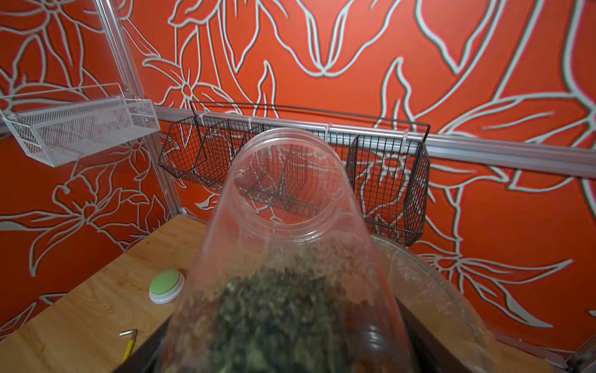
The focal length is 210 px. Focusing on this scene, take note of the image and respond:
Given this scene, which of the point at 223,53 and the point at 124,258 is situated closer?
the point at 223,53

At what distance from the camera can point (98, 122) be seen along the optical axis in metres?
0.499

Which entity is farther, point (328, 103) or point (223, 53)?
point (223, 53)

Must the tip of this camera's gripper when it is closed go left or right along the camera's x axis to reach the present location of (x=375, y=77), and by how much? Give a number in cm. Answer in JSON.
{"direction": "right", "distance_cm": 14.8}

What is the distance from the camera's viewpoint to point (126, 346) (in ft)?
1.538

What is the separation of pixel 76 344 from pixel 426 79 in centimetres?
88.3

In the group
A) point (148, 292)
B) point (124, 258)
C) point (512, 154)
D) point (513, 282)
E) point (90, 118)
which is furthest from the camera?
point (124, 258)

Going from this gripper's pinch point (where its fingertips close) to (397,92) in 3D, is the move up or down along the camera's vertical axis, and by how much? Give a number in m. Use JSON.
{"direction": "up", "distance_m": 0.198}

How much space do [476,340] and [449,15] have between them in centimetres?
38.3

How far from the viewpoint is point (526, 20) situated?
0.270 meters

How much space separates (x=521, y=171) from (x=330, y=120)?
329mm

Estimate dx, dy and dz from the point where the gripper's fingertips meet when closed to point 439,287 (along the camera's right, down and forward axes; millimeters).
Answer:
(185, 73, 166)

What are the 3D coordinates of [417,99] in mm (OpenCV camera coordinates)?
(217, -132, 360)

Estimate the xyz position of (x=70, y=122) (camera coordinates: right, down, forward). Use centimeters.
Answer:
(-48.4, -12.0, 45.5)

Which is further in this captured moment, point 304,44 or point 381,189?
point 381,189

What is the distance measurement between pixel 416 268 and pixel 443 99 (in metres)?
0.257

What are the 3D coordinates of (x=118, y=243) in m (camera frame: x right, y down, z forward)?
(-0.607, 0.200, 0.731)

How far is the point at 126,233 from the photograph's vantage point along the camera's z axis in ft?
2.458

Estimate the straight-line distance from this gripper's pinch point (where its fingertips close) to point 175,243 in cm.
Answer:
77.1

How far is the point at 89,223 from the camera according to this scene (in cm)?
64.8

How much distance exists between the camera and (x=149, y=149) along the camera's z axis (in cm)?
76.1

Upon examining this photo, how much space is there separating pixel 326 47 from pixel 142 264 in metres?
0.767

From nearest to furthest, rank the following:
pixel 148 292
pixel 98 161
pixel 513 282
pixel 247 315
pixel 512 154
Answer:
pixel 247 315, pixel 512 154, pixel 513 282, pixel 148 292, pixel 98 161

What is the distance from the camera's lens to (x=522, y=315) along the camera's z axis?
1.459ft

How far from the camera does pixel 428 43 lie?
0.322m

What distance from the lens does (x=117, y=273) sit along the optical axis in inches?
24.92

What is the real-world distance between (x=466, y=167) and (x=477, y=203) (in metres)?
0.075
